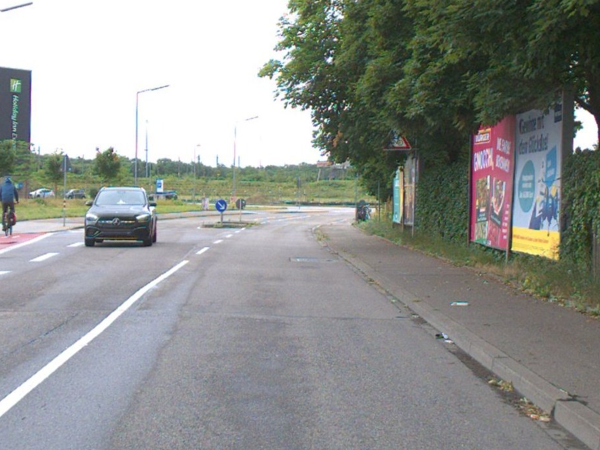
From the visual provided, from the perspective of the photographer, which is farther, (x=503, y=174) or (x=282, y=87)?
(x=282, y=87)

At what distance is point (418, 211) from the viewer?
103ft

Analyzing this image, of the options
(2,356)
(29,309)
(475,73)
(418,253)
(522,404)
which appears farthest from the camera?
(418,253)

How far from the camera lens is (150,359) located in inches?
373

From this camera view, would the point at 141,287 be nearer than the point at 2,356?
No

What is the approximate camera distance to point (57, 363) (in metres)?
9.12

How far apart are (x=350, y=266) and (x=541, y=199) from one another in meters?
5.35

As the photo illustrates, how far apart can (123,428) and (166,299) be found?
758 centimetres

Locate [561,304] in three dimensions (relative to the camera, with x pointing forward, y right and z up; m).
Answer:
(13.95, 3.41, -0.99)

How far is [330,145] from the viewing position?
31228 mm

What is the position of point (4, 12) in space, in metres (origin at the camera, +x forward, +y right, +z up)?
(43.47, -12.30, 8.45)

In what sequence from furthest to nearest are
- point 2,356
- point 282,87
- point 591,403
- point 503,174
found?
point 282,87 → point 503,174 → point 2,356 → point 591,403

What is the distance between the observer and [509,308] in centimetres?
1356

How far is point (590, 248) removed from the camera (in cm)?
1587

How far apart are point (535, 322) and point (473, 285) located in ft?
16.5

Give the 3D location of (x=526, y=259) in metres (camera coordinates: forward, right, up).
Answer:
(18.46, 3.91, -0.57)

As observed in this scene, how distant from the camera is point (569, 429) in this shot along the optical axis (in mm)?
7115

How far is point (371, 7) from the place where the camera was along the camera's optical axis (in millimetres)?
20257

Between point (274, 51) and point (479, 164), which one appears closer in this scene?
point (479, 164)

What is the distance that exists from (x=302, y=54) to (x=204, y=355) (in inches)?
770

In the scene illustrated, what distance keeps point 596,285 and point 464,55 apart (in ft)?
13.0

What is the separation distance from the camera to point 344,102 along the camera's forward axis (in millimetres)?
32146

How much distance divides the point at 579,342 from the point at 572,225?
6.33 meters
